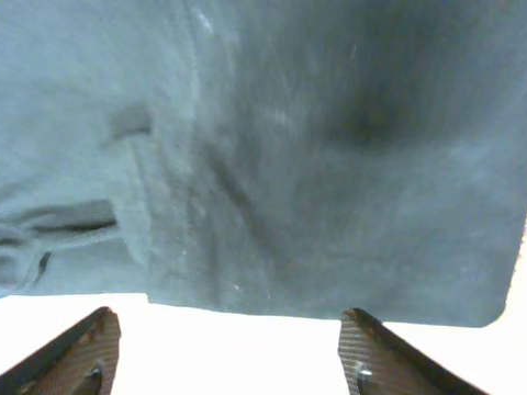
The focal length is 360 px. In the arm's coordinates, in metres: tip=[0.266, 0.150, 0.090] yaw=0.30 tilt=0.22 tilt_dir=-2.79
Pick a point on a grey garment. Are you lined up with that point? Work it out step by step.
Grey garment: pixel (279, 146)
Going straight down, the gripper lands at: (270, 186)
Gap right in the image ≈ 0.003 m
Gap up in the image ≈ 0.020 m
Image right, in the arm's axes = (cos(yaw), sin(yaw)) = (cos(0.30), sin(0.30)) = (0.955, 0.296)
Image up, in the arm's axes = (-sin(yaw), cos(yaw)) = (-0.296, 0.955)
Move = gap right * image right + gap up * image up = 0.003 * (0.955, 0.296) + 0.020 * (-0.296, 0.955) = (-0.003, 0.020) m
Goal = tip + move = (0.266, 0.150) + (-0.003, 0.020) = (0.263, 0.170) m
Distance to move = sqrt((-0.003)^2 + 0.020^2) = 0.02022 m
Lined up (within 0.02 m)? 0.02022 >= 0.02, so no
